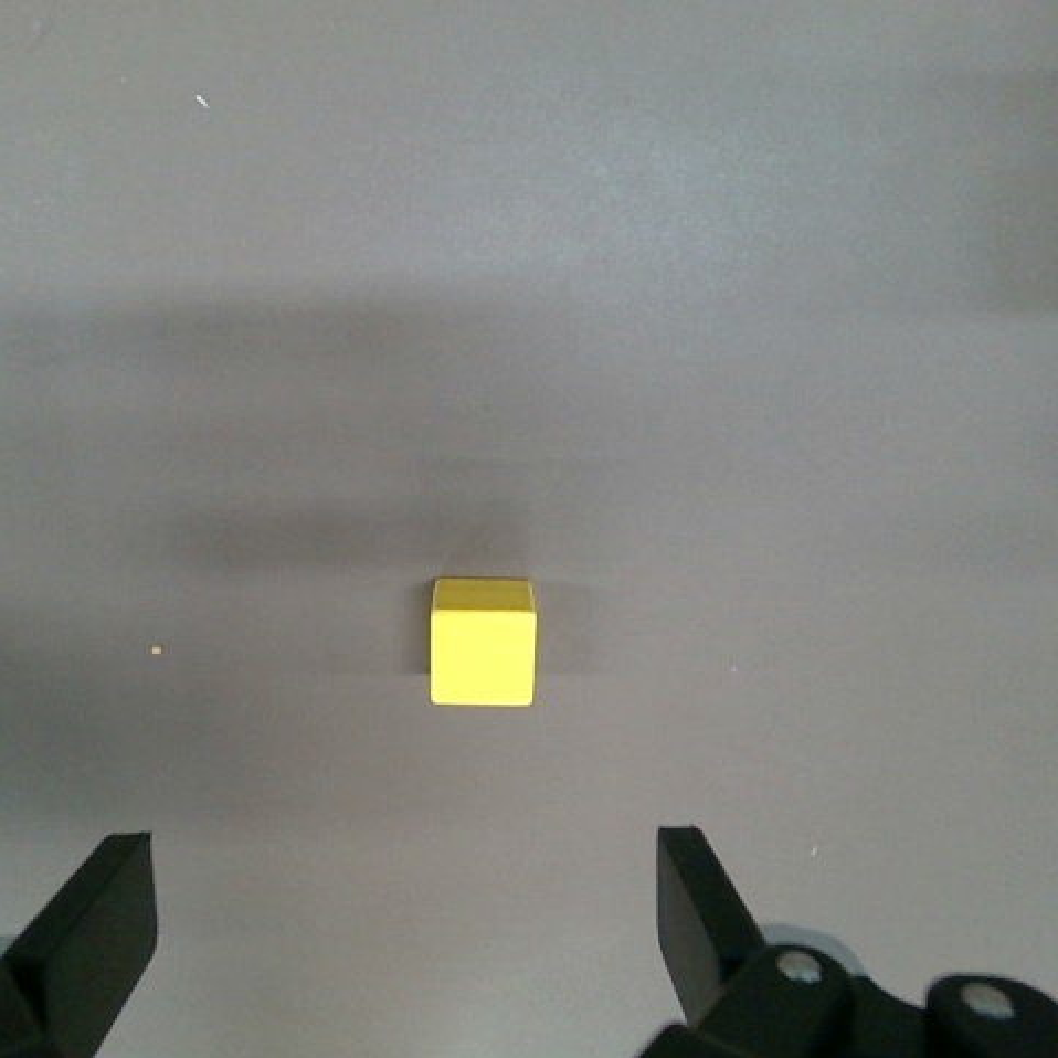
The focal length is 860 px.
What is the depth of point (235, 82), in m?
0.381
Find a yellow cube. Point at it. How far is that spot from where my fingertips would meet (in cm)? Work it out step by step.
Where the fingertips would meet: pixel (406, 844), depth ≈ 16.4 cm
Yellow cube: pixel (484, 617), depth ≈ 40.4 cm
Ahead = object depth − fingertip depth = 40.4 − 16.4 = 24.0 cm
Right of the fingertips ≈ 2.1 cm
Down from the fingertips ≈ -2.0 cm
Straight-line distance = √(ahead² + right² + down²) = √(24.0² + 2.1² + (-2.0)²) = 24.2 cm
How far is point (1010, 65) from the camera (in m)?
0.370
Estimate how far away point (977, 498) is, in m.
0.427
